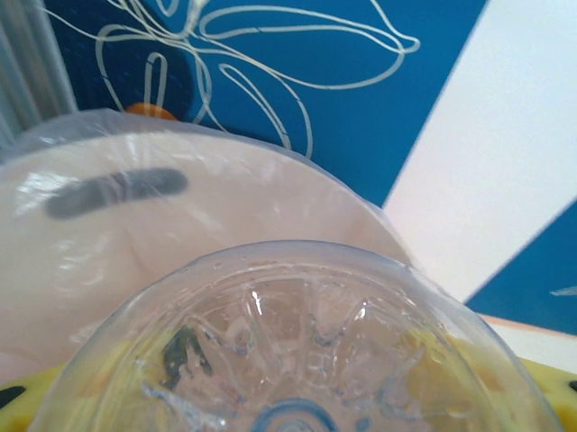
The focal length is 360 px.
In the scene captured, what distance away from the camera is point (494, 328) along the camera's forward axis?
1.275ft

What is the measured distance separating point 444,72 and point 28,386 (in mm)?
227

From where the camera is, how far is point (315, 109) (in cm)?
23.5

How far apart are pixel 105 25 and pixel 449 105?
21.9 cm

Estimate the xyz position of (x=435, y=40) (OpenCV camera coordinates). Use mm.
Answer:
(80, -96, 192)

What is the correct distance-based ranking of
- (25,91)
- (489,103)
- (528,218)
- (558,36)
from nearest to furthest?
(558,36), (489,103), (25,91), (528,218)

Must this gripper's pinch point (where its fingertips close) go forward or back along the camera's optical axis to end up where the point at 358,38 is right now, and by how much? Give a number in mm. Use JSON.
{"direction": "forward", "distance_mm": 105}

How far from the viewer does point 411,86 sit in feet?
0.699

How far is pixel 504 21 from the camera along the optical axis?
0.180 metres

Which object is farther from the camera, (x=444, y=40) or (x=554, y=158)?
(x=554, y=158)

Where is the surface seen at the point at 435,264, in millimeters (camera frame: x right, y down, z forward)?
(135, 45, 327)

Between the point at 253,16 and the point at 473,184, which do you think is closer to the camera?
the point at 253,16

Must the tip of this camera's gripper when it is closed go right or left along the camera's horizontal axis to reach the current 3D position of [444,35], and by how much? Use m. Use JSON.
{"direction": "right", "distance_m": 0.083}

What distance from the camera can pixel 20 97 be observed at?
0.238 m

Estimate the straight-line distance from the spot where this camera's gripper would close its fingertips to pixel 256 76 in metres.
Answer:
0.183

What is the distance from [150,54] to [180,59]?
20 millimetres

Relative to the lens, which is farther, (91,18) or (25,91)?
(25,91)

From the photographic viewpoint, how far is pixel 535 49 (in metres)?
0.187

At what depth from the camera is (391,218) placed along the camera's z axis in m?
0.295

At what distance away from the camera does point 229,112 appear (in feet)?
0.817

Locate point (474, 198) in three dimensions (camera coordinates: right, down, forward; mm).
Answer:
(140, -13, 265)

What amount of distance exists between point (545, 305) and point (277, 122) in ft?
1.038

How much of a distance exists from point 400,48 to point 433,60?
0.020 m

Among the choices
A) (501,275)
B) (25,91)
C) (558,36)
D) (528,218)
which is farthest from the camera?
(501,275)

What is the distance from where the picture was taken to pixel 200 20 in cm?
20.6

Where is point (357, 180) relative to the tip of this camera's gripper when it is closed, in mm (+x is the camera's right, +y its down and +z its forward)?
(51, -62, 179)
